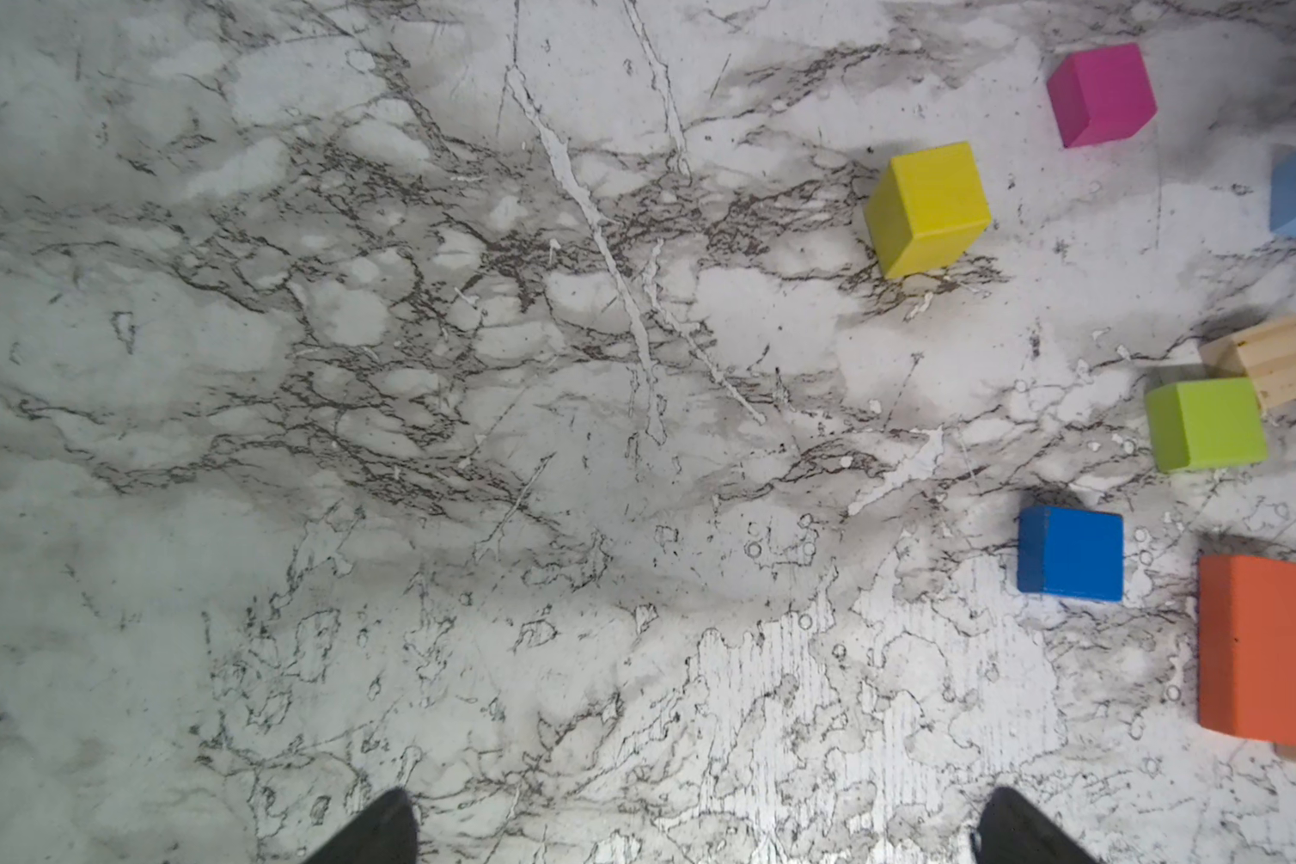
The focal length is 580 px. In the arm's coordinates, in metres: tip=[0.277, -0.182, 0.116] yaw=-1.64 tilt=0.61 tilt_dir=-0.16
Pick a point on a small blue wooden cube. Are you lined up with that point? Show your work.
Small blue wooden cube: at (1067, 540)
Where the gripper would land if it went straight down: (666, 697)
Error right in the picture ~ 0.142 m
Error up in the picture ~ 0.052 m
Picture right, in the arm's axes = (cos(yaw), sin(yaw)) = (cos(-1.64), sin(-1.64)) = (-0.069, -0.998)
Picture up, in the arm's axes = (-sin(yaw), cos(yaw)) = (0.998, -0.069)
Move = error right * picture right + error up * picture up = 0.142 * (-0.069, -0.998) + 0.052 * (0.998, -0.069) = (0.042, -0.145) m
Goal = tip + move = (0.277, -0.182) + (0.042, -0.145) = (0.319, -0.327) m
Length of the move = sqrt(0.042**2 + (-0.145)**2) = 0.151 m
Lined up (within 0.02 m)? 0.151 >= 0.02, so no
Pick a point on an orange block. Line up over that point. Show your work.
Orange block: at (1256, 665)
Where the gripper would land if it went straight down: (666, 697)
Error right in the picture ~ 0.208 m
Error up in the picture ~ 0.011 m
Picture right, in the arm's axes = (cos(yaw), sin(yaw)) = (cos(-1.64), sin(-1.64)) = (-0.069, -0.998)
Picture up, in the arm's axes = (-sin(yaw), cos(yaw)) = (0.998, -0.069)
Move = error right * picture right + error up * picture up = 0.208 * (-0.069, -0.998) + 0.011 * (0.998, -0.069) = (-0.003, -0.208) m
Goal = tip + move = (0.277, -0.182) + (-0.003, -0.208) = (0.274, -0.390) m
Length of the move = sqrt((-0.003)**2 + (-0.208)**2) = 0.208 m
Lined up before the move (within 0.02 m)? 0.208 >= 0.02, so no
